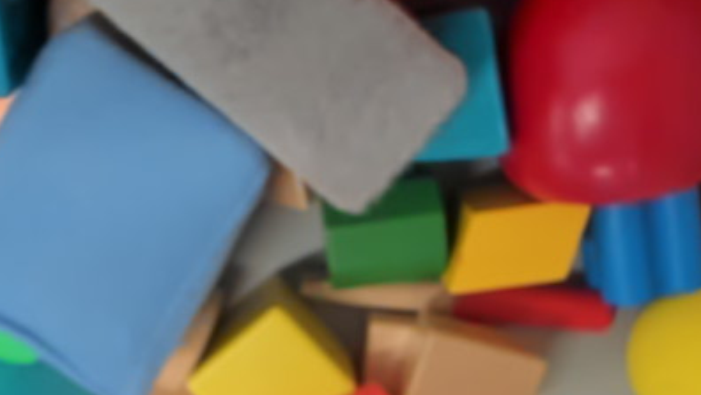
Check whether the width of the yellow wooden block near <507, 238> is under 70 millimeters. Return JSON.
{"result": true}
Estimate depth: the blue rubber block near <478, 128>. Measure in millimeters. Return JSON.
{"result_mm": 279}
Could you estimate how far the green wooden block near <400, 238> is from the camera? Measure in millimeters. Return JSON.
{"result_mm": 310}
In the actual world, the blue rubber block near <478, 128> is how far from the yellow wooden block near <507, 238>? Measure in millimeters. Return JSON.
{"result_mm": 46}
